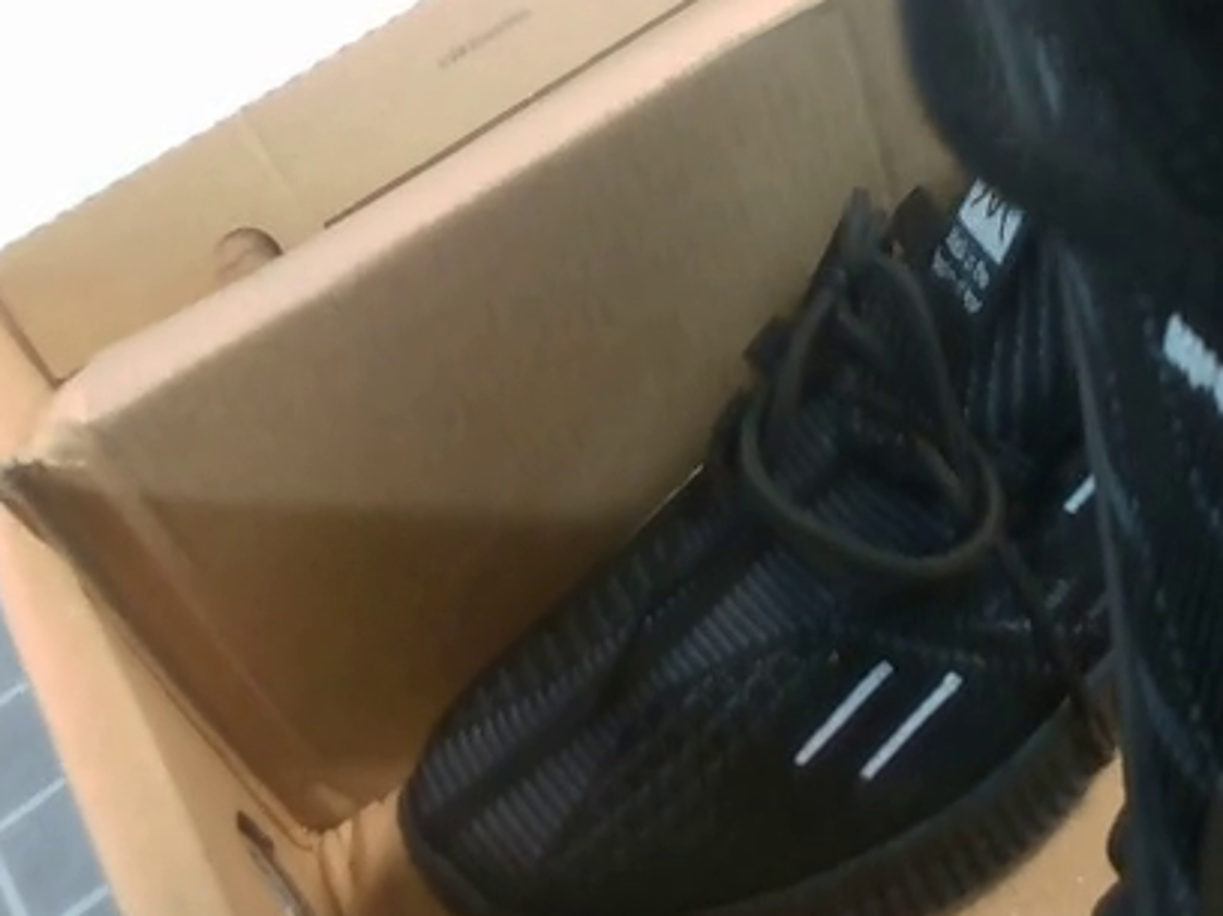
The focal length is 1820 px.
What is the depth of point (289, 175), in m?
0.497
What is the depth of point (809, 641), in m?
0.322
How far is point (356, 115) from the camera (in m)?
0.499
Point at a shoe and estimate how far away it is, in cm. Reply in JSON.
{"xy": [809, 710], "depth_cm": 32.0}
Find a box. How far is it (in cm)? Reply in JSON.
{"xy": [304, 409], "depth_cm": 33.4}
